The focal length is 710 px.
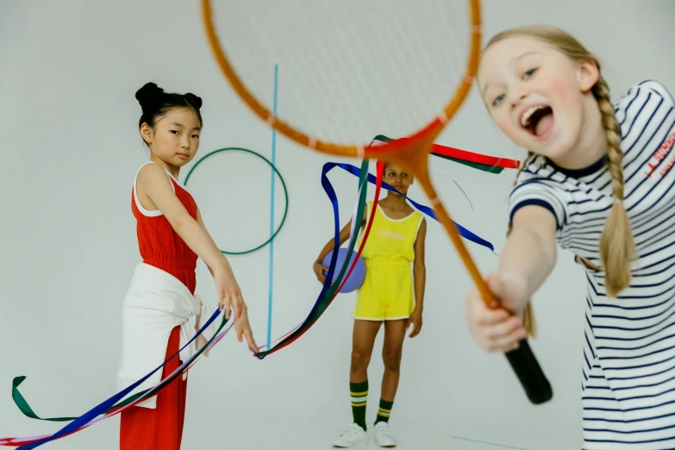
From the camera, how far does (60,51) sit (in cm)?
372

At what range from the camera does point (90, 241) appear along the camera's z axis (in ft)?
12.1

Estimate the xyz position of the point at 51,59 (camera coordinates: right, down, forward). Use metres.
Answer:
(-1.50, -0.87, 3.72)

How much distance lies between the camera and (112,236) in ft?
12.1

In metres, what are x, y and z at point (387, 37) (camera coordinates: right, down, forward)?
(0.17, -0.63, 2.39)

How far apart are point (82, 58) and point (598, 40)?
8.75 feet

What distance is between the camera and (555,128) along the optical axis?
102cm

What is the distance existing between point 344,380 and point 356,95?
1.85m

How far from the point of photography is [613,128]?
108 cm

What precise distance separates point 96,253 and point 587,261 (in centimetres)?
301

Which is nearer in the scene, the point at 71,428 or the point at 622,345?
the point at 622,345

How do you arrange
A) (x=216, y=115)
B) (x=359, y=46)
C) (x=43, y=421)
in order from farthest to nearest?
(x=216, y=115), (x=43, y=421), (x=359, y=46)

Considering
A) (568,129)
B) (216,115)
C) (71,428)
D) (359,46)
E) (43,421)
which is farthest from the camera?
(216,115)

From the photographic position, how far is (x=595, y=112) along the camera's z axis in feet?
3.58

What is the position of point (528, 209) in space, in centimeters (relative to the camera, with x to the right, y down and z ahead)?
(27, -2, 101)

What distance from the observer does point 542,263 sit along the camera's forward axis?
2.85 feet

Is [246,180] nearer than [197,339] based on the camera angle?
No

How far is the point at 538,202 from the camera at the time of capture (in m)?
1.01

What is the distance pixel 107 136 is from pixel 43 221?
1.82 ft

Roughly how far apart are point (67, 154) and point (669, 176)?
3228mm

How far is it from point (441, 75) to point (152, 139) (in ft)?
3.70

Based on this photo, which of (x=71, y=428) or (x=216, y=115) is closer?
(x=71, y=428)

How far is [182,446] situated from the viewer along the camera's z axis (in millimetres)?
2924
